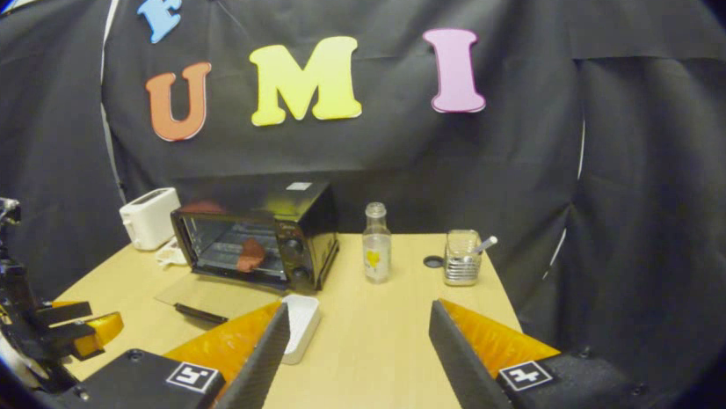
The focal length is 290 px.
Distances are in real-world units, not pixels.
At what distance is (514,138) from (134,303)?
3.759 ft

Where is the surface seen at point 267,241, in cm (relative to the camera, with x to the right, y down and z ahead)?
(-22.8, 10.2, 64.0)

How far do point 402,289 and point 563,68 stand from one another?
864 mm

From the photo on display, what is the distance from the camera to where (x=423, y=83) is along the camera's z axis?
69.2 centimetres

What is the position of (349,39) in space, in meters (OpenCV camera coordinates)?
(-0.035, -0.534, 0.671)

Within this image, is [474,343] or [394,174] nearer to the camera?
[474,343]

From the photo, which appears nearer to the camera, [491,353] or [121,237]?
[491,353]

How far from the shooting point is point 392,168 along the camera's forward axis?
2.617 ft

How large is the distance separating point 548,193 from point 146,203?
1279mm

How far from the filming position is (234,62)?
713mm

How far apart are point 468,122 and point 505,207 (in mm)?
319

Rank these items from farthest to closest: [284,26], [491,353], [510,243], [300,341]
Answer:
[510,243], [284,26], [300,341], [491,353]

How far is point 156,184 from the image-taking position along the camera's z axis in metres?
0.814

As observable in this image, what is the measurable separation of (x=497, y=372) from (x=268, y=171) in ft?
2.828

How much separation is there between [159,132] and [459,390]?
1.057m

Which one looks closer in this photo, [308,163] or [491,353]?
[491,353]

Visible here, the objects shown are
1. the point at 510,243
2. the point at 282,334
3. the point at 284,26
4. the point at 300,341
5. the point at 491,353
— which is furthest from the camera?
the point at 510,243

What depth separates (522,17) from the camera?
21.99 inches

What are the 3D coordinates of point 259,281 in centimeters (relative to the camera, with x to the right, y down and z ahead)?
(-22.5, 19.1, 56.5)

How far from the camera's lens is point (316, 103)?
76.0 centimetres

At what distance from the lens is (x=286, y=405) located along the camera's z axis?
29.3 cm

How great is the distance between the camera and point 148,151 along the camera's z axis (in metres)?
0.765

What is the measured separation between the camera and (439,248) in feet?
2.321
